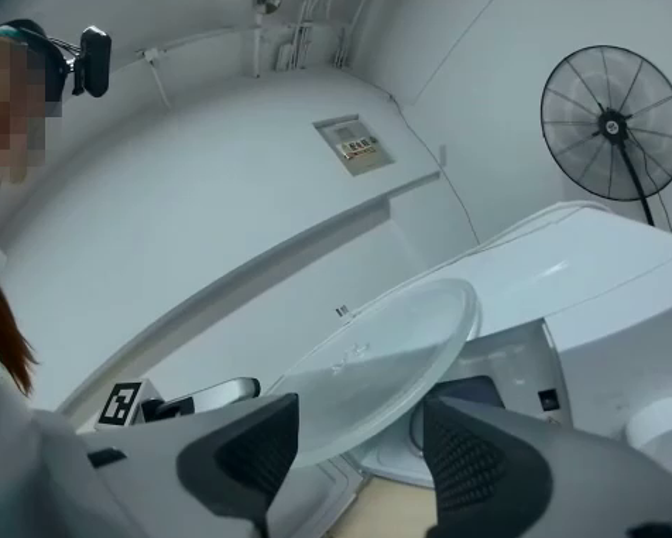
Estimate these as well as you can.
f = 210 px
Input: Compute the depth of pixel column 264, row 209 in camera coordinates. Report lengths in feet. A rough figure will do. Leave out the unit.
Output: 4
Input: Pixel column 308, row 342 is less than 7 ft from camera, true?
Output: Yes.
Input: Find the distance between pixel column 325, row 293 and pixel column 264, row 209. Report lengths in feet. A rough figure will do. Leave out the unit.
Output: 2
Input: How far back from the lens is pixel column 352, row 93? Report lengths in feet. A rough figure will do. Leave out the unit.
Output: 5
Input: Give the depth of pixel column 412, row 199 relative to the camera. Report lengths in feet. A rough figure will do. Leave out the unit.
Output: 5
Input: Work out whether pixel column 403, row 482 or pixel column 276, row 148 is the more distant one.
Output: pixel column 276, row 148
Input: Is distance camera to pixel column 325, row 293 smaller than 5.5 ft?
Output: Yes.
